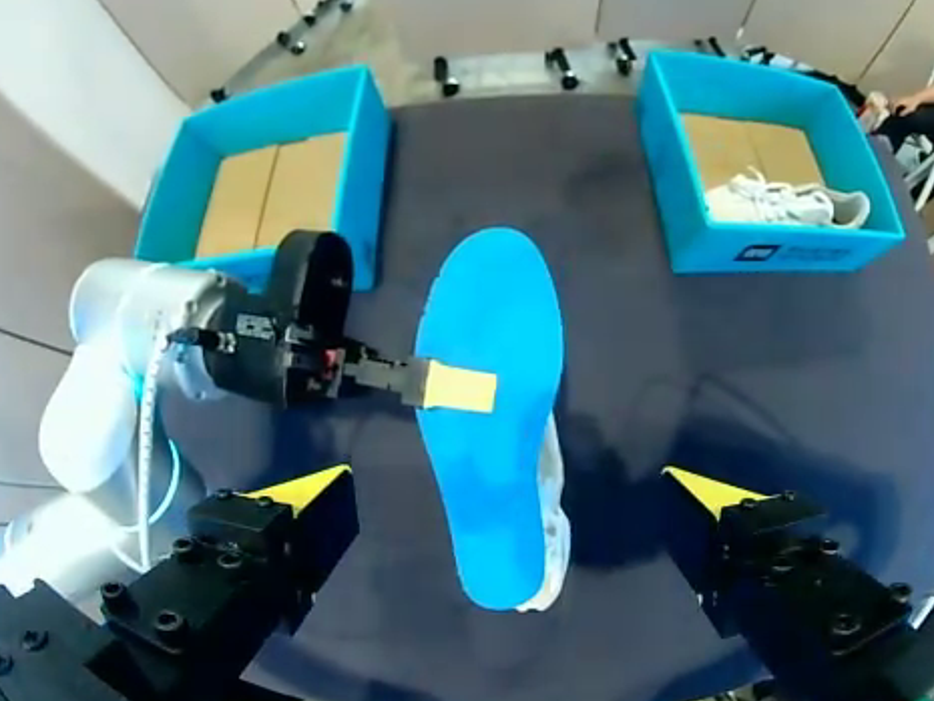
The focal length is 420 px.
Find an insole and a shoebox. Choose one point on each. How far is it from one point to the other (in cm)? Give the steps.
Insole: pixel (491, 318), depth ≈ 25.4 cm
Shoebox: pixel (683, 83), depth ≈ 54.6 cm
Offset in the image plane ≈ 46.9 cm
Depth offset = 54.6 - 25.4 = 29.2 cm
Distance = √(offset in the image plane² + depth offset²) = √(46.9² + 29.2²) = 55.2 cm
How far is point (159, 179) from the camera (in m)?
0.479
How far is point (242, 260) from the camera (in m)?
0.437
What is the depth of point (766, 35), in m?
1.471
